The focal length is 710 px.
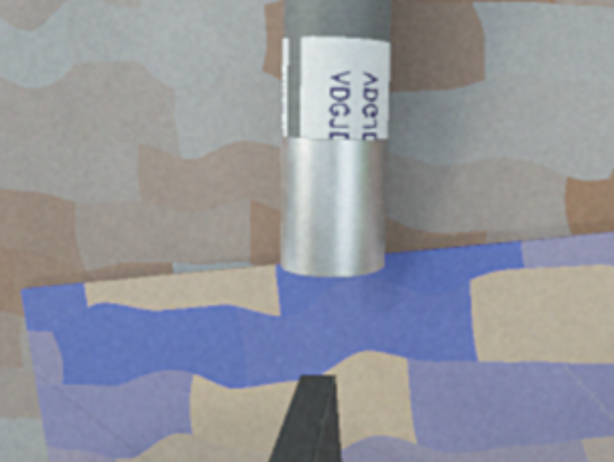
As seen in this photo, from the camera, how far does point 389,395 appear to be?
0.520ft

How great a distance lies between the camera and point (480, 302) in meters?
0.146

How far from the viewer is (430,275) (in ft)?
0.491

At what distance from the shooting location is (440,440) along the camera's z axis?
155 mm

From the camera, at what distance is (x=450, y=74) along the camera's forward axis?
143 mm

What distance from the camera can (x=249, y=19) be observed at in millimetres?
161

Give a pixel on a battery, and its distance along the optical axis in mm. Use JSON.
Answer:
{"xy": [336, 88], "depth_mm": 131}

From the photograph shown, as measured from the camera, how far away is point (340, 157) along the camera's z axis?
0.437 feet
